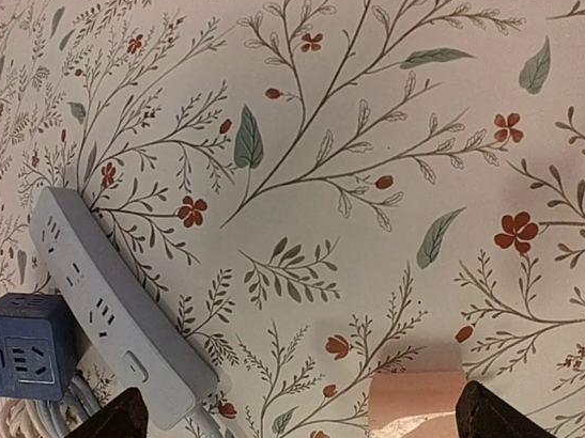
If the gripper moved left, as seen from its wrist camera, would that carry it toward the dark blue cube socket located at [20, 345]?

yes

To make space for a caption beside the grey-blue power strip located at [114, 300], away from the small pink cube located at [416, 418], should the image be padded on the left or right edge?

left

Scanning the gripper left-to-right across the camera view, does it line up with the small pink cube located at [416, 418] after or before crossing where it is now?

after

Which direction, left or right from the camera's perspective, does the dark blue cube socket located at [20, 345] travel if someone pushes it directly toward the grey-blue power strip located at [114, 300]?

right

